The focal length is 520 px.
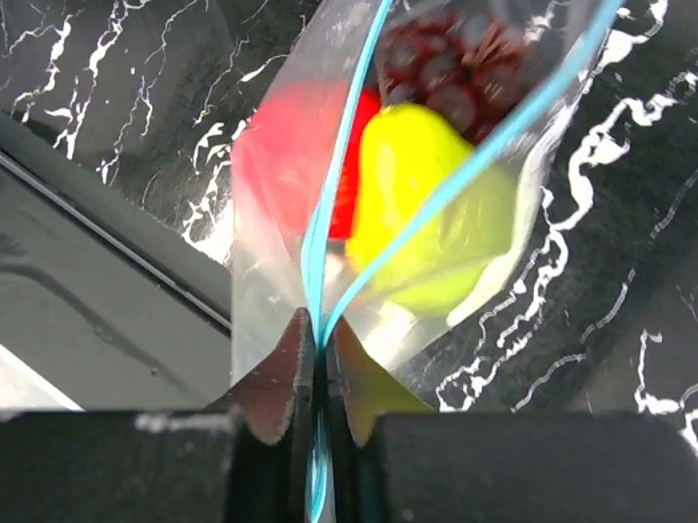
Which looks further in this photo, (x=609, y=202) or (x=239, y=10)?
(x=239, y=10)

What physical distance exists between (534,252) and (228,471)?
1.072ft

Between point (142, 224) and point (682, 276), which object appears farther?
point (142, 224)

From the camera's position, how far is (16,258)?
15.51 inches

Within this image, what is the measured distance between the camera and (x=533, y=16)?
320 mm

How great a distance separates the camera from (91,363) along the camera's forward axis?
0.392m

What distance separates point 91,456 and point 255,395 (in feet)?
0.180

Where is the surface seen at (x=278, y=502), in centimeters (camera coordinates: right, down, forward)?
(-0.7, 2.5, 5.3)

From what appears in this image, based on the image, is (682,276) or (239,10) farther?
(239,10)

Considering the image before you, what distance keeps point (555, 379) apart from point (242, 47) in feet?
0.994

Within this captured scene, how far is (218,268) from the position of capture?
14.60 inches

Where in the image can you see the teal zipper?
[318,234]

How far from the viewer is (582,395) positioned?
1.114ft

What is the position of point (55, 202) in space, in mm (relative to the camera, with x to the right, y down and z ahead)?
(-225, -45, 387)

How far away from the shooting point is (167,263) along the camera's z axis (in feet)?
1.240

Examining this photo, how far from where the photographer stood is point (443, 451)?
33 mm

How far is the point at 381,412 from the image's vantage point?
0.253ft
